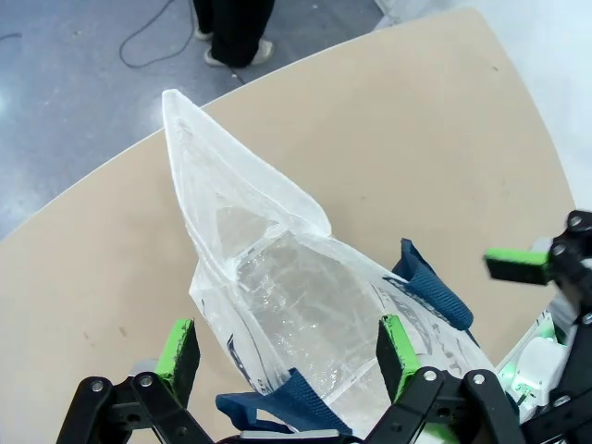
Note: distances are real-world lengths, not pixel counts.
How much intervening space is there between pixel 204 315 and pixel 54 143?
1368mm

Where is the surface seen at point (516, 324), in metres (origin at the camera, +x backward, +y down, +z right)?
(-0.501, 0.151, 0.381)

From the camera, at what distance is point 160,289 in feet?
1.246

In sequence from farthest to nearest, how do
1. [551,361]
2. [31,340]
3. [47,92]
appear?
[47,92] → [551,361] → [31,340]

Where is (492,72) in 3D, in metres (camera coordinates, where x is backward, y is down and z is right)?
(-0.516, -0.322, 0.364)

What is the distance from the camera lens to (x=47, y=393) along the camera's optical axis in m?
0.333

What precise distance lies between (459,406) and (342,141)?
39.4 cm

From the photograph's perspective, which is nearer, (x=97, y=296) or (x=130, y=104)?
(x=97, y=296)

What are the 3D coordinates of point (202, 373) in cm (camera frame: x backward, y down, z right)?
(-38.6, 16.8, -12.8)

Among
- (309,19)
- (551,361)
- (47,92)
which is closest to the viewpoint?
(551,361)

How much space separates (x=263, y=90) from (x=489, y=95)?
413mm

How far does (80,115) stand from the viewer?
119.0 cm

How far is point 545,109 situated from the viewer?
0.954 metres

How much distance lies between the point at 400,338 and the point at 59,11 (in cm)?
214.8

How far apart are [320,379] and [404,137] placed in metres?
0.362

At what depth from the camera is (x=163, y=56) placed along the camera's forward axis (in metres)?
1.283

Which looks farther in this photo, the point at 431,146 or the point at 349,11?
the point at 349,11

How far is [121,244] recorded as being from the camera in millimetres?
371

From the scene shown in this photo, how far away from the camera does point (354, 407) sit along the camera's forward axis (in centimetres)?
42.6

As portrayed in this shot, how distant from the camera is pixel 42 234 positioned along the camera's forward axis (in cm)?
34.5

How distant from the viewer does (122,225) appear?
0.371m

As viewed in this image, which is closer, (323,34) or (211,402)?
(211,402)

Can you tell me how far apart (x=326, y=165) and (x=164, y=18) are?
1.482 meters
